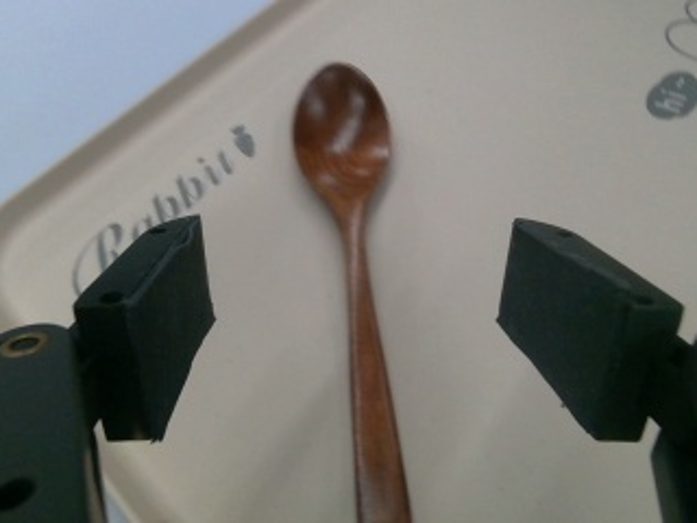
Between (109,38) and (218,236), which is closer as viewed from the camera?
(218,236)

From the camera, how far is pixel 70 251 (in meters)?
0.192

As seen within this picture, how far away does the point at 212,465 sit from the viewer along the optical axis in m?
0.152

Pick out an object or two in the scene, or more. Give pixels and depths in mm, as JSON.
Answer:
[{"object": "beige tray", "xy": [539, 140], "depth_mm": 207}, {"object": "wooden spoon", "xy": [349, 208], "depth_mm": 189}]

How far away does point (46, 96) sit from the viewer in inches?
9.47

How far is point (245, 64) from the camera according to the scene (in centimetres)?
23.8

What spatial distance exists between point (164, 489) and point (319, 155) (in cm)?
13.5

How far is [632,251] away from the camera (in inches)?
7.12

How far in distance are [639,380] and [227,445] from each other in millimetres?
123

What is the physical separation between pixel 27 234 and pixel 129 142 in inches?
2.37

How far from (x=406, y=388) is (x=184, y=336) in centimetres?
9.2

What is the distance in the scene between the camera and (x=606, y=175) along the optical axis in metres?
0.197

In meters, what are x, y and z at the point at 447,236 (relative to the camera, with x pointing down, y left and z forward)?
(-0.010, -0.038, 0.187)

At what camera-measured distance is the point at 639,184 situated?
19.4cm

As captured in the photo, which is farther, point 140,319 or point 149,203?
point 149,203

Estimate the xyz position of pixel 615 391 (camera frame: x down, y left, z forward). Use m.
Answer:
(0.021, -0.044, 0.080)

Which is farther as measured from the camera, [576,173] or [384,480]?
[576,173]

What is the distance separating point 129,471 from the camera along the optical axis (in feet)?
0.491
